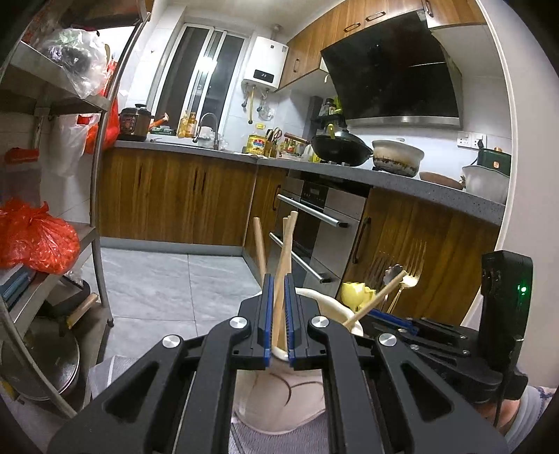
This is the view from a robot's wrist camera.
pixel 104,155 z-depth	1.05 m.
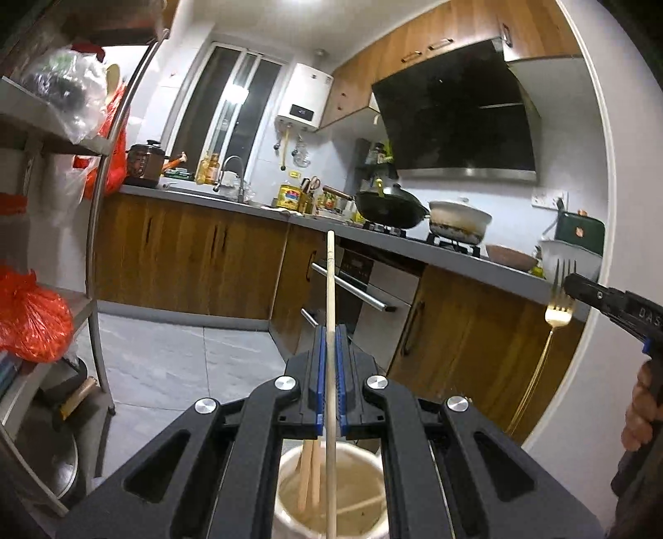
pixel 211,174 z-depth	1.71 m.
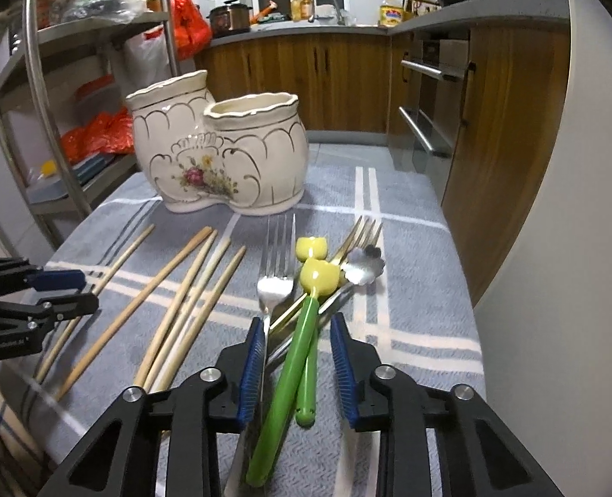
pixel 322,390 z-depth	0.13 m.
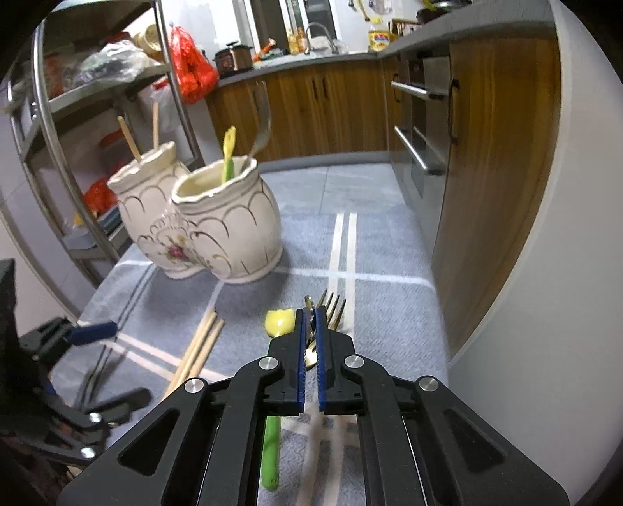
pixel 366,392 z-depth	0.06 m.
